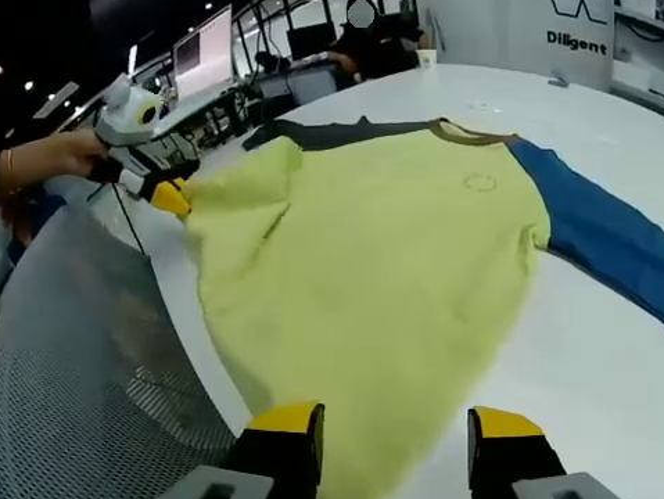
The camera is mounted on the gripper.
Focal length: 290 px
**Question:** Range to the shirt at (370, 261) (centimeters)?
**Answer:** 22.5 centimeters

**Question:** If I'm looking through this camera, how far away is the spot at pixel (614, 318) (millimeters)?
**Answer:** 124 millimeters

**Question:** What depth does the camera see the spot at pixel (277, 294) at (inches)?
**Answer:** 9.0 inches

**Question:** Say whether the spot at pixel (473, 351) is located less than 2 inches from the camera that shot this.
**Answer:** no

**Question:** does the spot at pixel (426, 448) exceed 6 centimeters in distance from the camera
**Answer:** yes

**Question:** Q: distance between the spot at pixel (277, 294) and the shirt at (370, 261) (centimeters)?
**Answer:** 7.8 centimeters

